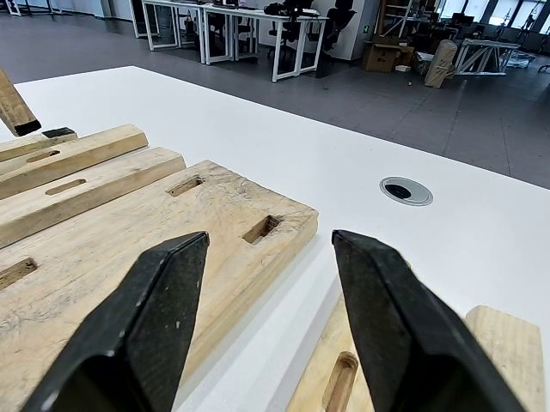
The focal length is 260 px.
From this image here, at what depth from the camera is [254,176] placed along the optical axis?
30.6 centimetres

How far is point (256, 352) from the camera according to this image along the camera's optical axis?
155 millimetres

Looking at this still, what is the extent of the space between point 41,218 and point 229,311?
0.574ft

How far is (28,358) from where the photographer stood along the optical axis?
119 mm

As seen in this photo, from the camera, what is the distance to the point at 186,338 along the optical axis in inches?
3.13

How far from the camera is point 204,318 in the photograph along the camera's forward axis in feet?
0.465

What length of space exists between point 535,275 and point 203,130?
0.410 meters

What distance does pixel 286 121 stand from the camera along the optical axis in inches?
17.29

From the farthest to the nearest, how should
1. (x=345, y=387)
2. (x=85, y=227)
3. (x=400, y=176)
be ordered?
(x=400, y=176) > (x=85, y=227) > (x=345, y=387)

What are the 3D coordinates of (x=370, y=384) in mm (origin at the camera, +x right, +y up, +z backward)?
(27, -44, -72)

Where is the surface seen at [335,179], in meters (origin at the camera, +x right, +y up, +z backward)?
(0.076, 0.051, -0.312)

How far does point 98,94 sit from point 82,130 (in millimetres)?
158

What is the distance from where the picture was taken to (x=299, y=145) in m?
0.375

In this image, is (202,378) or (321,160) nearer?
(202,378)

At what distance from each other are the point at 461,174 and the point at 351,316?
0.351 m

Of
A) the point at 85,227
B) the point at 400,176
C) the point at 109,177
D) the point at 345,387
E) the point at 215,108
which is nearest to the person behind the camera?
the point at 345,387

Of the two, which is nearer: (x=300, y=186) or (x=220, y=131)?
(x=300, y=186)

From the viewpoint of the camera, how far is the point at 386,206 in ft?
0.918

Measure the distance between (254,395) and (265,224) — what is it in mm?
117

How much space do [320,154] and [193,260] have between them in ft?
0.997

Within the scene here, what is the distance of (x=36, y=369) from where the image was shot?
0.380 ft

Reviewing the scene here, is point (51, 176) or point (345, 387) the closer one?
point (345, 387)

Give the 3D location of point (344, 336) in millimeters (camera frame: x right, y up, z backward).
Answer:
(40, -63, -145)
